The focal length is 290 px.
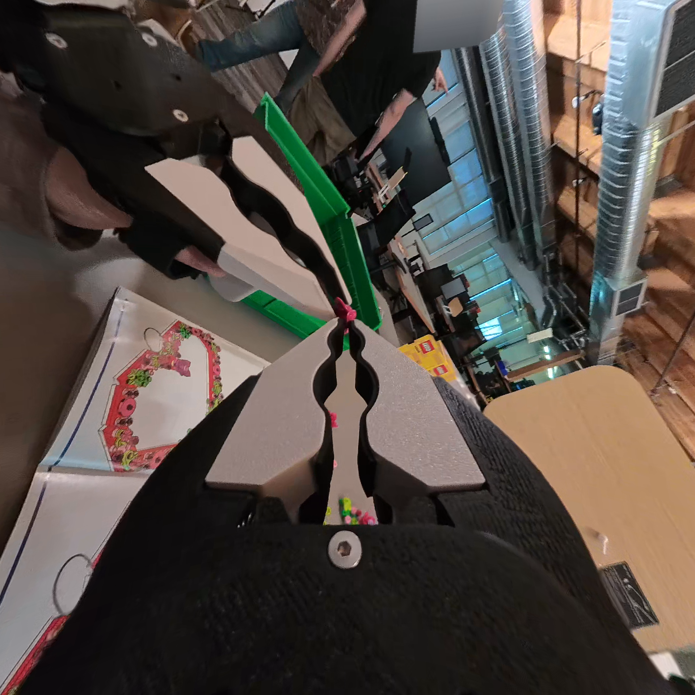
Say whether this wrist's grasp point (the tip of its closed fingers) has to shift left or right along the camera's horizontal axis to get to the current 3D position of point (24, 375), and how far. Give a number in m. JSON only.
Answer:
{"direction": "left", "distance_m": 0.168}

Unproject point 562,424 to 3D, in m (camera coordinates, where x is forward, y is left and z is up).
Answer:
(0.444, -0.327, -0.116)

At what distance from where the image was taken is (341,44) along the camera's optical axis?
4.944 ft

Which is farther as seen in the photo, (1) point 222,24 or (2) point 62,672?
(1) point 222,24

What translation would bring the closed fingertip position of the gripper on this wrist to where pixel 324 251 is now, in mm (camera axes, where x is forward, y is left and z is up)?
(1, 12, 37)

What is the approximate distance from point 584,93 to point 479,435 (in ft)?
19.188

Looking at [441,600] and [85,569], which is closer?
[441,600]

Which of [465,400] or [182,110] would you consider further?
[182,110]

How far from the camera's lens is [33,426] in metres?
0.147

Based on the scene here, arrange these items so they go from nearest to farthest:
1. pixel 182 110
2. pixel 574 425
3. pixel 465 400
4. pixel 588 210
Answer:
pixel 465 400
pixel 182 110
pixel 574 425
pixel 588 210

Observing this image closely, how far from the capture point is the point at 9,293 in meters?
0.161

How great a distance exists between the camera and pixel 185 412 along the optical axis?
20.6 centimetres

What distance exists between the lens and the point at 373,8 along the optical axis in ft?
4.535

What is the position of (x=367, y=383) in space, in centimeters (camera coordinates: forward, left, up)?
(10.0, -0.7, -1.2)

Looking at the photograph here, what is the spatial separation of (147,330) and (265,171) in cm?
14.2

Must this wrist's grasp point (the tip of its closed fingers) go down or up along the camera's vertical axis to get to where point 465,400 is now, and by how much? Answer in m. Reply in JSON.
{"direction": "down", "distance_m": 0.029}

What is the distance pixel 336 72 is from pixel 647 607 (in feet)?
7.102

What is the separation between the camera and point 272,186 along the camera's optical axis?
0.150 meters

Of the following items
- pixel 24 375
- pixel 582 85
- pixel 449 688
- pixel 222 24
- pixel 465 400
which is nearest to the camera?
pixel 449 688

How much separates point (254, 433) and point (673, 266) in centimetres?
577.8

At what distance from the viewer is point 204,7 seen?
9.865ft

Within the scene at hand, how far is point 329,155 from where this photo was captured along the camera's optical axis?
1781 millimetres

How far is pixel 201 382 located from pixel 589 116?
575.3 centimetres

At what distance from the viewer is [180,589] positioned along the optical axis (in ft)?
0.150

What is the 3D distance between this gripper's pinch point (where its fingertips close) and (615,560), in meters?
0.525

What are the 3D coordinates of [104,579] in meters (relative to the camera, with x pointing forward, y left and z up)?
(0.050, 0.042, -0.040)
